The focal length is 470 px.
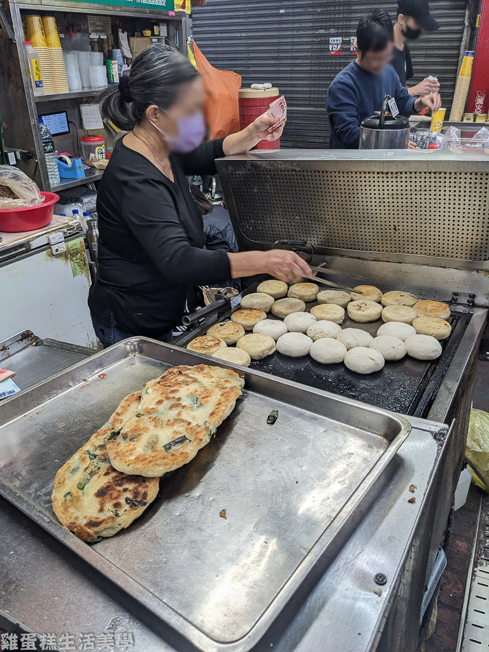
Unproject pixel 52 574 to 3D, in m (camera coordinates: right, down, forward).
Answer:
(-0.42, 0.54, 1.02)

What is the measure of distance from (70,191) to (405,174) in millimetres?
3770

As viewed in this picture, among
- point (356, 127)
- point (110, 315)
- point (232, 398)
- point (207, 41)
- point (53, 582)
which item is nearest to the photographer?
point (53, 582)

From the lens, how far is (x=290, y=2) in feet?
21.7

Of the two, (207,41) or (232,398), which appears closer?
(232,398)

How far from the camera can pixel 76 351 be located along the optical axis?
2025 millimetres

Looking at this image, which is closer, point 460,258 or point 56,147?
point 460,258

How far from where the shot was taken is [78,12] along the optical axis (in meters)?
4.07

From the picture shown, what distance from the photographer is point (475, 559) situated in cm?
245

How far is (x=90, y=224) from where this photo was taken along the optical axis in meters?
4.50

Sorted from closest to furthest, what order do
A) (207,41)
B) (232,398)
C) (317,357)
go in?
(232,398)
(317,357)
(207,41)

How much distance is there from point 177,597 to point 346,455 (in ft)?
1.79

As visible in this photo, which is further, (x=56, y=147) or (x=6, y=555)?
(x=56, y=147)

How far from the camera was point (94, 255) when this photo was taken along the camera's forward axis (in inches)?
182

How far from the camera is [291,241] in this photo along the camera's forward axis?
257 centimetres

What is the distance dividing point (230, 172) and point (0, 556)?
2.10 metres

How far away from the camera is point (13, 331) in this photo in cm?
340

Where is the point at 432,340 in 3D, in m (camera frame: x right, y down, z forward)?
(0.77, 0.06, 1.92)

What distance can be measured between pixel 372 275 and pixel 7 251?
8.14ft

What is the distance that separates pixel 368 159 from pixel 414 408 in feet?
3.88

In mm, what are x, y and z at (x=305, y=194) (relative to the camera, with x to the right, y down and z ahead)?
(321, -688, 2439)

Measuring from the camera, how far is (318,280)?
2.24 meters

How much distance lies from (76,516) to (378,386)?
1.18 meters
